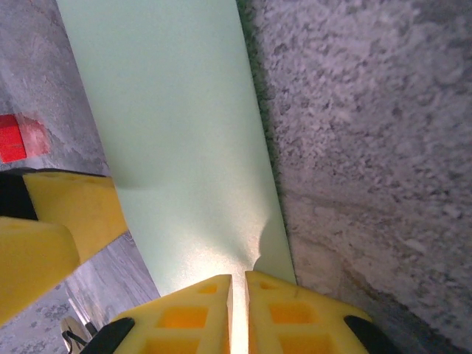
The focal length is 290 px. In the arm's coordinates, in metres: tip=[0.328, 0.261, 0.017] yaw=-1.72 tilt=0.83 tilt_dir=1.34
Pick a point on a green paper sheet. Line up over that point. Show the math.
Green paper sheet: at (164, 69)
Spot straight below the gripper: (247, 281)
Error right in the picture ≈ -0.032 m
Error up in the picture ≈ 0.066 m
Picture right, in the arm's axes = (cos(yaw), sin(yaw)) = (cos(-1.72), sin(-1.72)) = (-0.149, -0.989)
Picture up, in the arm's axes = (-sin(yaw), cos(yaw)) = (0.989, -0.149)
Move = error right × picture right + error up × picture up = -0.032 × (-0.149, -0.989) + 0.066 × (0.989, -0.149) = (0.070, 0.022) m
Target = tip + move = (0.328, 0.261) + (0.070, 0.022) = (0.398, 0.283) m
Length of the move = √(0.070² + 0.022²) = 0.073 m
Lined up before the move (within 0.02 m)? 0.073 ≥ 0.02, so no
